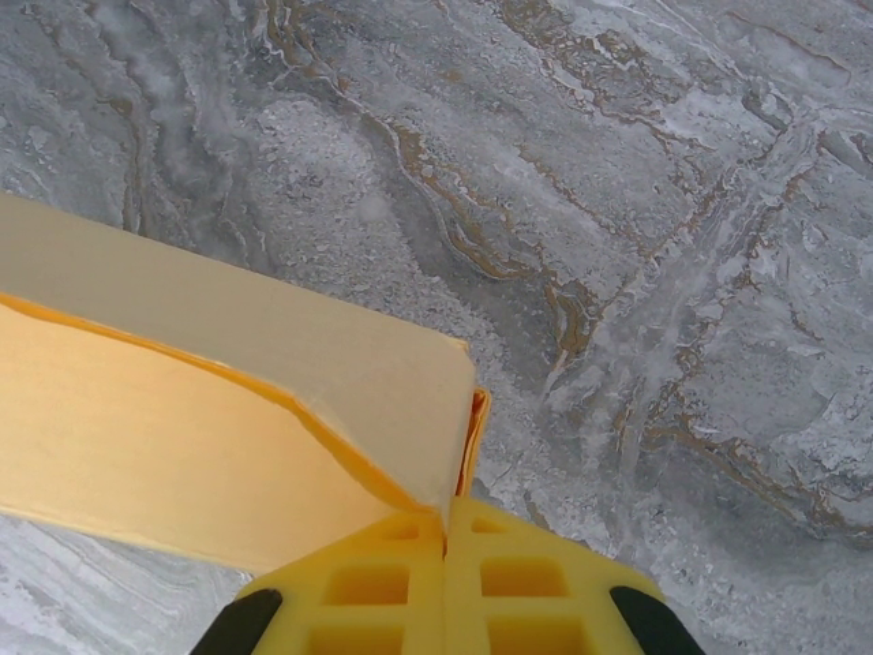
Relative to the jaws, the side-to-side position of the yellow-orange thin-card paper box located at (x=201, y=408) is 3.9 cm to the left.
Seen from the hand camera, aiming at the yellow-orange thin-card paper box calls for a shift up.
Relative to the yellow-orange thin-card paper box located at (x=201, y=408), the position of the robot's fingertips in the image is lower.
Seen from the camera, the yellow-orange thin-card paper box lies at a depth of 8.4 cm.
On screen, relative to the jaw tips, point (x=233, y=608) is lower.
